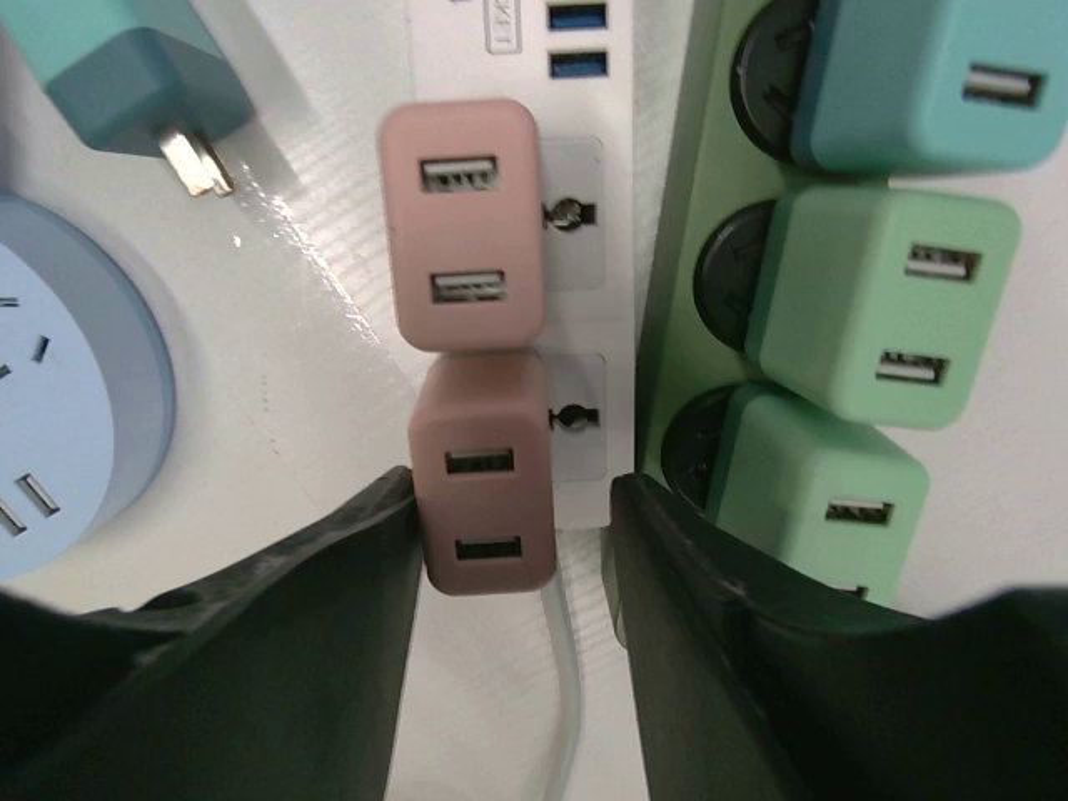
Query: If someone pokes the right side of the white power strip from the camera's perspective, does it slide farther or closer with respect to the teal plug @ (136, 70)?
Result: closer
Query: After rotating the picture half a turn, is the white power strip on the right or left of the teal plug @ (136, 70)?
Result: left
